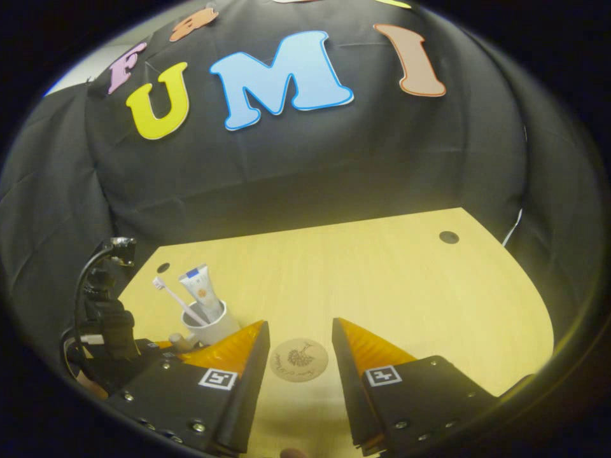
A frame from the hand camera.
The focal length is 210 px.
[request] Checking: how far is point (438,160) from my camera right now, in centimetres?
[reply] 46.5cm.
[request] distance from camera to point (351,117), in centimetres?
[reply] 43.8cm.
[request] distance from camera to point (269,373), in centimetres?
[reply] 24.1cm.
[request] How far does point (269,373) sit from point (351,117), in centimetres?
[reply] 62.9cm.
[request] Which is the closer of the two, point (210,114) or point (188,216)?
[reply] Point (210,114).
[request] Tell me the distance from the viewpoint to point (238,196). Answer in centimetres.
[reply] 62.1cm.
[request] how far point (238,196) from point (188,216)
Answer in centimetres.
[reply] 24.8cm.
